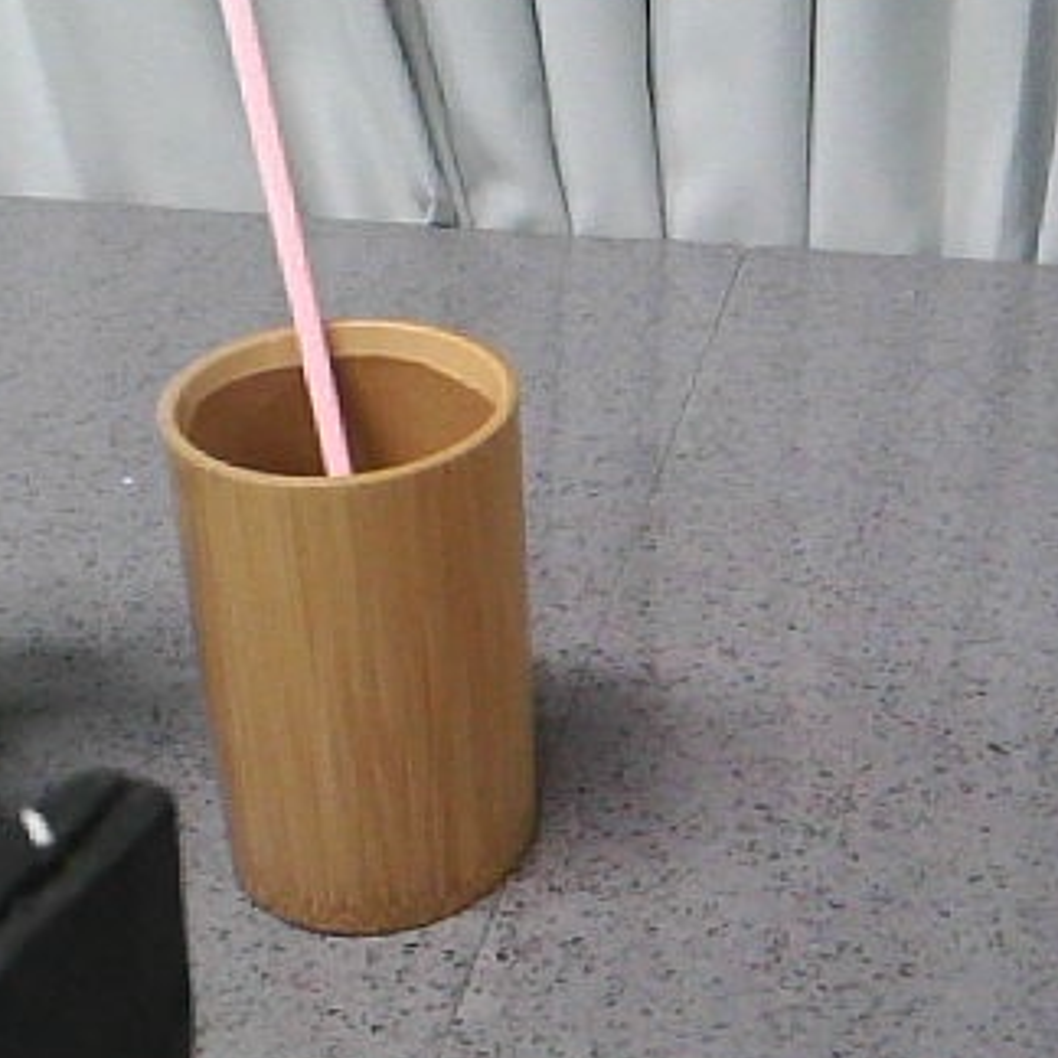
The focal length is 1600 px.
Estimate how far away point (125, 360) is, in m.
0.684
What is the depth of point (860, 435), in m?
0.617
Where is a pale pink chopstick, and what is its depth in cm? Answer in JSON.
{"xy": [318, 400], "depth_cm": 38.5}
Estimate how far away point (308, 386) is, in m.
0.387
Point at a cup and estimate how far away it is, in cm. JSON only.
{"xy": [357, 602], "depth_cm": 34.9}
